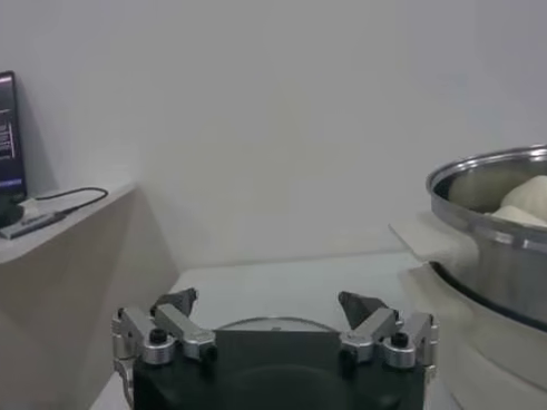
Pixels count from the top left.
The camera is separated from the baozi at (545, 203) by 384 mm.
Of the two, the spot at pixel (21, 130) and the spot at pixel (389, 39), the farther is the spot at pixel (21, 130).
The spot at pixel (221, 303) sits 626 mm from the camera.
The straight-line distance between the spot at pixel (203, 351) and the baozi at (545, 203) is 392 mm.
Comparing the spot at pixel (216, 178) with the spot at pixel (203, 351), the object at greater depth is the spot at pixel (216, 178).
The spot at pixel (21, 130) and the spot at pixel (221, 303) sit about 562 mm from each other.
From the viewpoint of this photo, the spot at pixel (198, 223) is 754 mm away.
